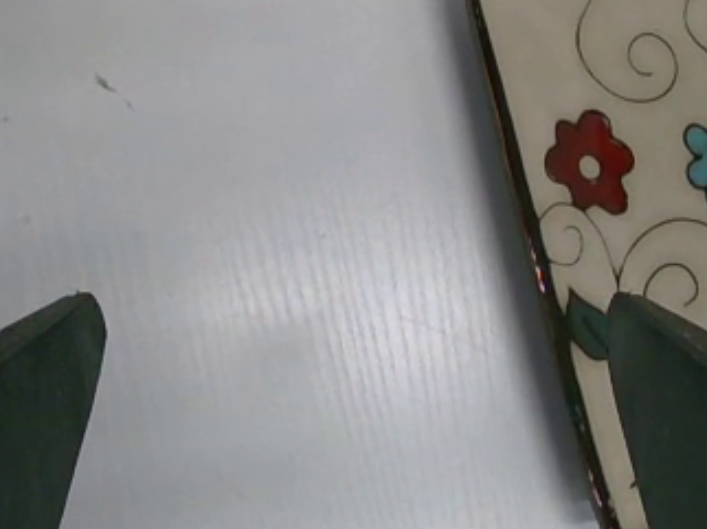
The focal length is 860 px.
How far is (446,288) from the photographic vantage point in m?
0.302

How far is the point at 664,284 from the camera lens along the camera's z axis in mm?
308

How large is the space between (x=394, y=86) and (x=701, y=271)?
130mm

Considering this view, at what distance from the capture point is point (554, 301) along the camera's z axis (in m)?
0.290

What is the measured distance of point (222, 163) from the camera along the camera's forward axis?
0.288 metres

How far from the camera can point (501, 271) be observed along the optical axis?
1.006ft

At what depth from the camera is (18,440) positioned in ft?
0.380

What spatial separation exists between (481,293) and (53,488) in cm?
19.8

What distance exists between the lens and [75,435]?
138 mm

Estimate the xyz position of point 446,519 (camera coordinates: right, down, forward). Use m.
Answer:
(0.032, 0.086, 0.296)

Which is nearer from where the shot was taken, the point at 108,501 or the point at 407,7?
the point at 108,501

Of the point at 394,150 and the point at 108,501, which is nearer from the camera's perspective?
the point at 108,501

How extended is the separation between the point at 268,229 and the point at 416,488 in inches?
3.94

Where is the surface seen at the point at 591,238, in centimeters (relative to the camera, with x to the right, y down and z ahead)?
(8.3, -0.9, 30.1)

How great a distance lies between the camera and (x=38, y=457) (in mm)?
123

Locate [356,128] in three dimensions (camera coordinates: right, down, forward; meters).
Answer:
(0.001, -0.048, 0.299)

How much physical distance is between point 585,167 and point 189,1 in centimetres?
14.9

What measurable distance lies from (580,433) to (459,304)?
0.059 metres

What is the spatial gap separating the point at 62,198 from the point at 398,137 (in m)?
0.115

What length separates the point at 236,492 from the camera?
0.281 m

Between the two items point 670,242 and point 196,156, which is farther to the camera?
point 670,242
